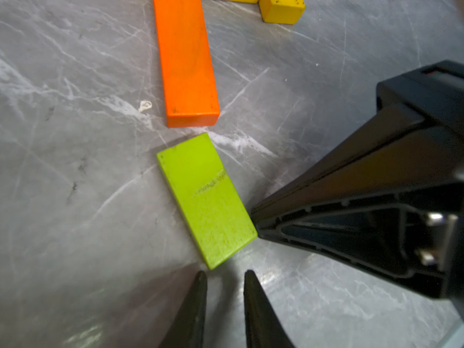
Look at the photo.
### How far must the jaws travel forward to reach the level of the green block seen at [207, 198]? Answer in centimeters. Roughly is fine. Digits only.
2

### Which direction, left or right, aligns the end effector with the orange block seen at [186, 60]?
left

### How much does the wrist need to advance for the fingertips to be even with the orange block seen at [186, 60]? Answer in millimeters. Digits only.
62

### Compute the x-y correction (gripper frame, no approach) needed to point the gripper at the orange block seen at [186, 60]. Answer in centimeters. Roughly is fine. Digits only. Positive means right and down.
-2, -9

